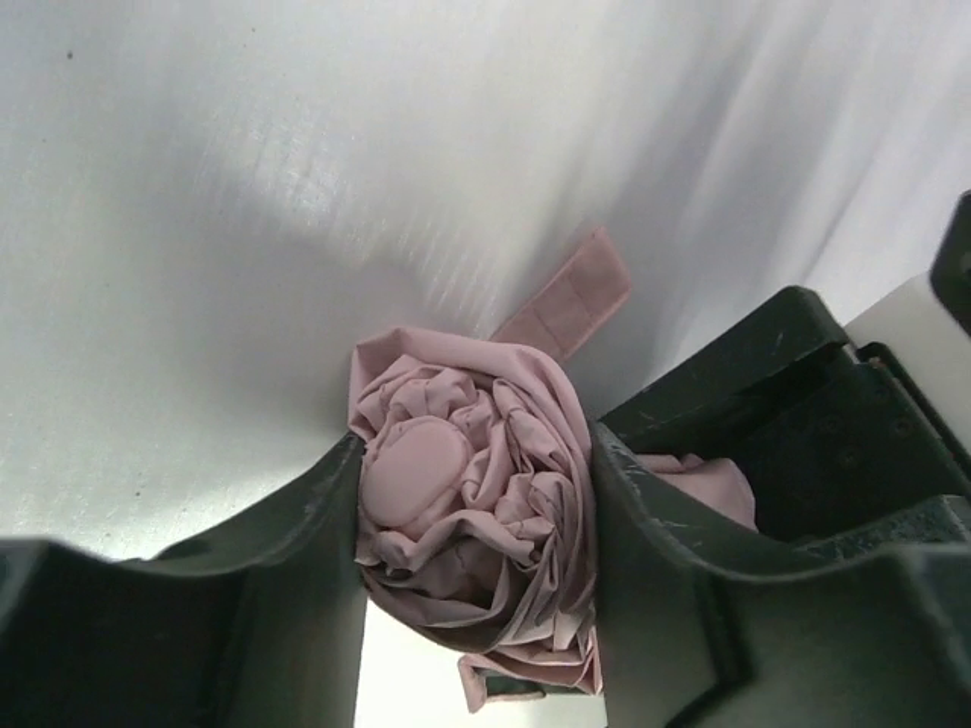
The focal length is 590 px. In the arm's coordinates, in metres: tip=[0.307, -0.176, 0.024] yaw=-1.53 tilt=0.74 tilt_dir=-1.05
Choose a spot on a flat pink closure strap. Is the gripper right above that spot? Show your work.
Flat pink closure strap: at (569, 296)
Where the gripper would land: (437, 396)
Offset right in the image ≈ 0.049 m
Offset up in the image ≈ 0.015 m
Image right, in the arm's axes = (cos(yaw), sin(yaw)) = (cos(-1.53), sin(-1.53)) = (0.041, -0.999)
Image up, in the arm's axes = (-sin(yaw), cos(yaw)) = (0.999, 0.041)
Move = offset right · image right + offset up · image up = 0.049 · (0.041, -0.999) + 0.015 · (0.999, 0.041) = (0.017, -0.048) m
Target = tip + move = (0.307, -0.176) + (0.017, -0.048) = (0.324, -0.224) m
Distance to move = √(0.017² + (-0.048)²) = 0.051 m
Lined up (within 0.02 m)? 0.051 ≥ 0.02, so no
